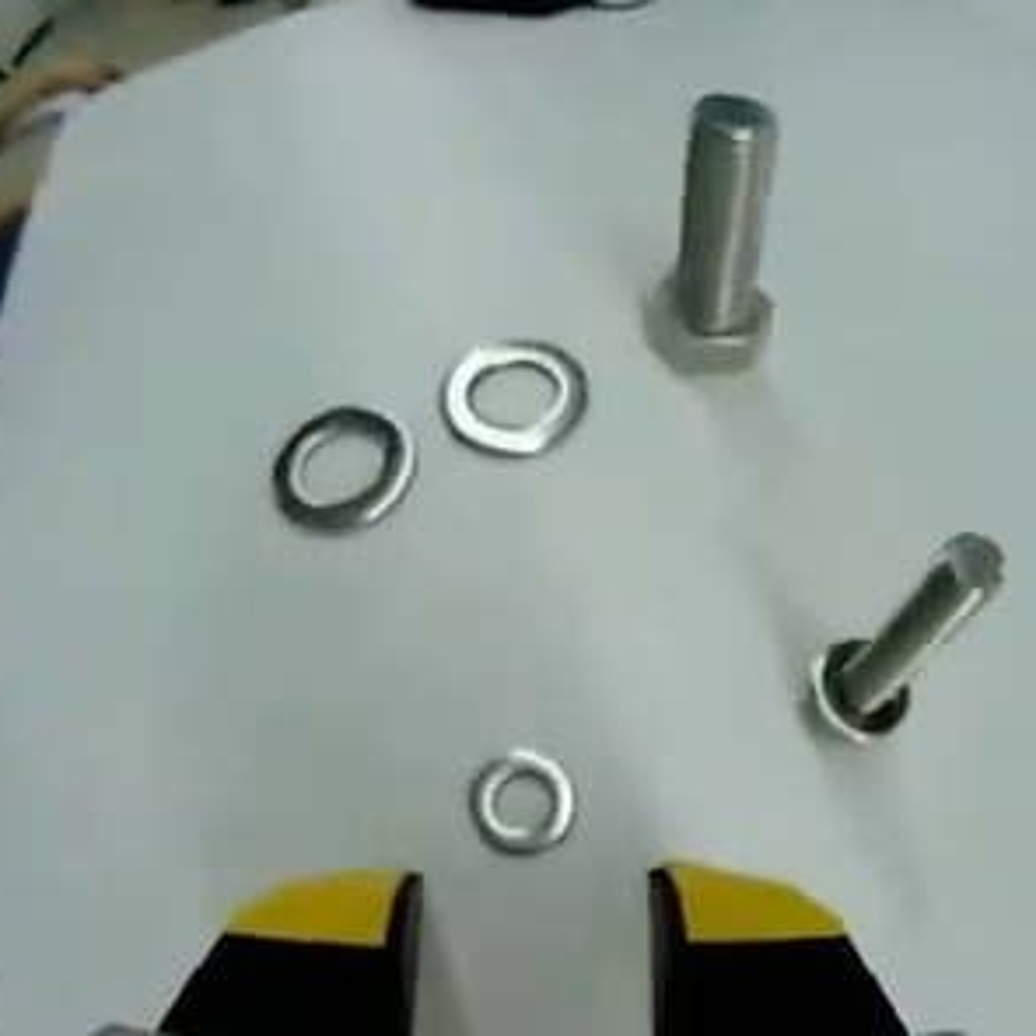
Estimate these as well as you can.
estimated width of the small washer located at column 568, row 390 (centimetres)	4
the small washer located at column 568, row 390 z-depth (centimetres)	18
